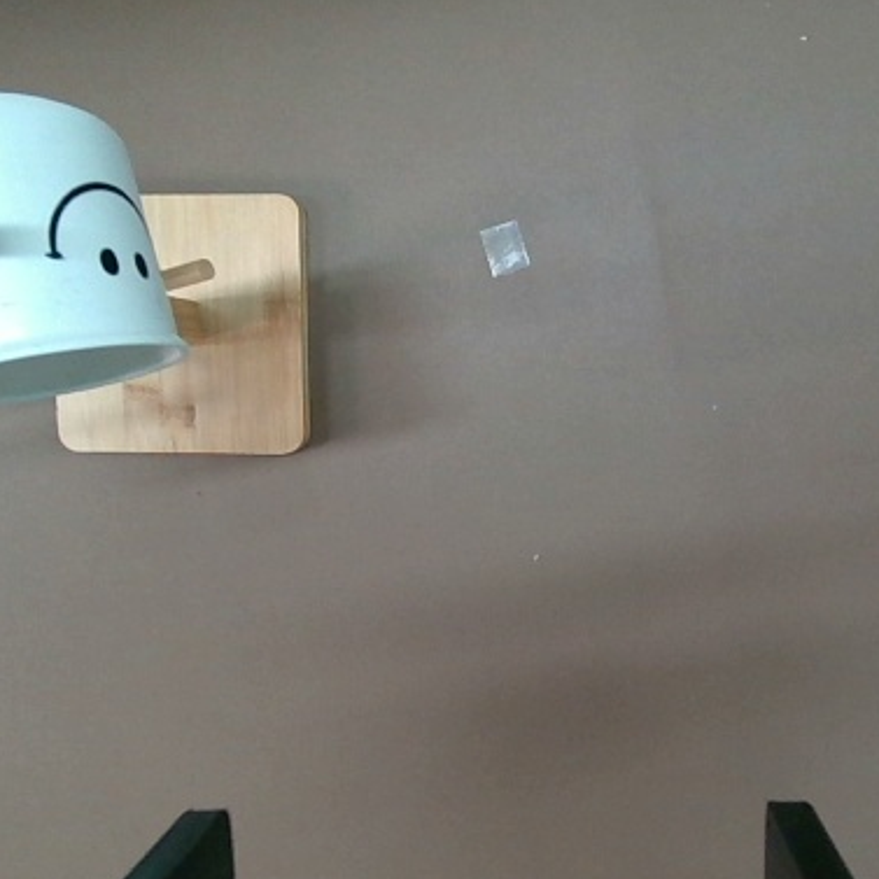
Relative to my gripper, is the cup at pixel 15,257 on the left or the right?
left
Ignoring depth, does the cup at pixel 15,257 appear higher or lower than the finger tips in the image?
higher
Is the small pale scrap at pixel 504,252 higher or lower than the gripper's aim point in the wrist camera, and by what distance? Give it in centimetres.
up by 17.1 centimeters
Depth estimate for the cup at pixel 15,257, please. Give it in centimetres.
28.7 centimeters
